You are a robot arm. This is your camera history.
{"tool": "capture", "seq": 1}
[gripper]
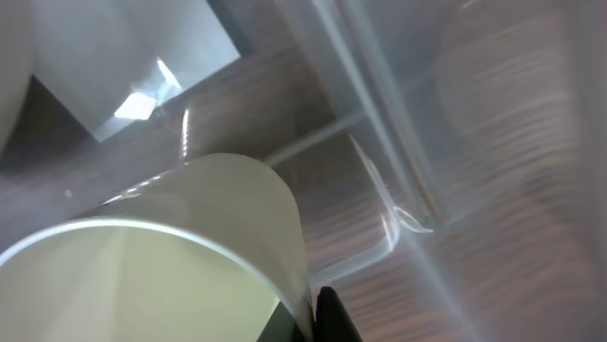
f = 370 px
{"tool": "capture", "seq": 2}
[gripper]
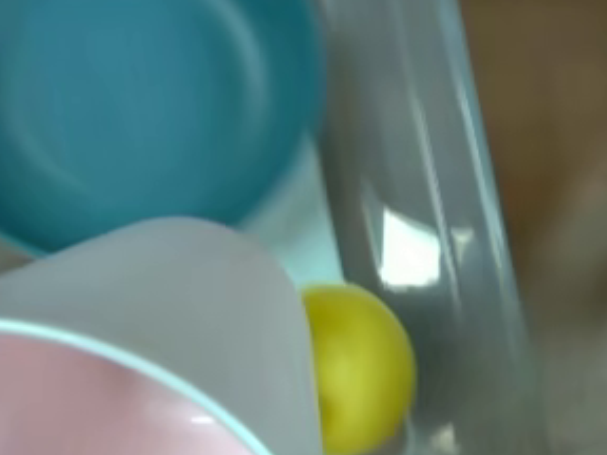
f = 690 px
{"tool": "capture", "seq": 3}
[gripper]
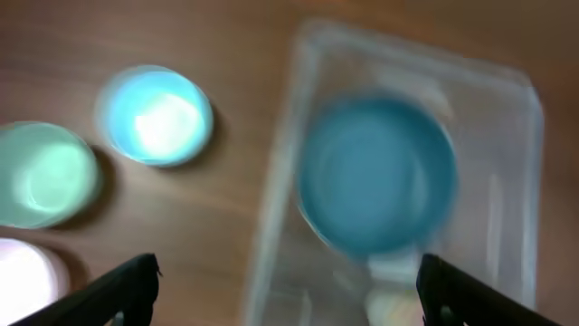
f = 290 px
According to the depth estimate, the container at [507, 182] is 45.6 cm from the camera.
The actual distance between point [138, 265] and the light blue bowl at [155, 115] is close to 36.2 cm.
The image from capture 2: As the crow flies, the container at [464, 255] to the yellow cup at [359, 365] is 16.9 cm.
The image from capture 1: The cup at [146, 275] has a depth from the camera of 13.7 cm.
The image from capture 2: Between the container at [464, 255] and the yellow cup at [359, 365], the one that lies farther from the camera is the container.
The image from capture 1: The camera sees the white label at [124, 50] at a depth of 14.2 cm.
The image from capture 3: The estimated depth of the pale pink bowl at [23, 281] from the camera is 34.7 cm.
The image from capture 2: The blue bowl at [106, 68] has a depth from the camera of 39.2 cm.
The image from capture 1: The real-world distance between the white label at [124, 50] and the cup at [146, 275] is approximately 8.6 cm.
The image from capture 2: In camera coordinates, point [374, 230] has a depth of 42.7 cm.
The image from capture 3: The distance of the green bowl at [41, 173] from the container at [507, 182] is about 66.4 cm.
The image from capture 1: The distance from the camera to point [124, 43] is 14.1 cm.
